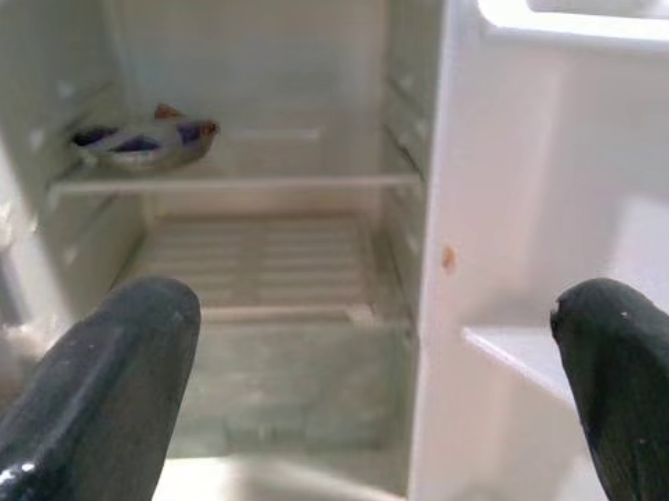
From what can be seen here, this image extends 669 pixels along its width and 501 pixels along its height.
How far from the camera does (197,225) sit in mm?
822

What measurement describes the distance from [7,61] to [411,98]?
39.1 cm

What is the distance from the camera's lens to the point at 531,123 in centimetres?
32.8

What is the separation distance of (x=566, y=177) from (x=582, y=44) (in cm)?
9.1

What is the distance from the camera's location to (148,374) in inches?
2.95

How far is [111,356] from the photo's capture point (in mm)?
68

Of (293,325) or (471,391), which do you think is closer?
(471,391)

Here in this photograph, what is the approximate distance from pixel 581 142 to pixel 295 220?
0.545 metres

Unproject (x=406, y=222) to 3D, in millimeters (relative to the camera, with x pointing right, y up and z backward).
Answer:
(82, 31, -640)

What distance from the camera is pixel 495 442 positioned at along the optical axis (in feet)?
1.500

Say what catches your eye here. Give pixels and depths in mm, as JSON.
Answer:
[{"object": "shallow dish", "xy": [144, 138], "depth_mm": 590}]

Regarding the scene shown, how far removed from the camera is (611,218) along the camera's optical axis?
332mm

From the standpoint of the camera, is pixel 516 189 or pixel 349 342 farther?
pixel 349 342

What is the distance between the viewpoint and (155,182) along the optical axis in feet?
1.804

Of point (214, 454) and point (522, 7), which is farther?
point (214, 454)

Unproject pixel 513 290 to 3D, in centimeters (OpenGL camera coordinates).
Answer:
(12.3, -2.8, -38.1)

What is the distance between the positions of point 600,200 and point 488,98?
0.091 m

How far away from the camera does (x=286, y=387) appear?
693mm
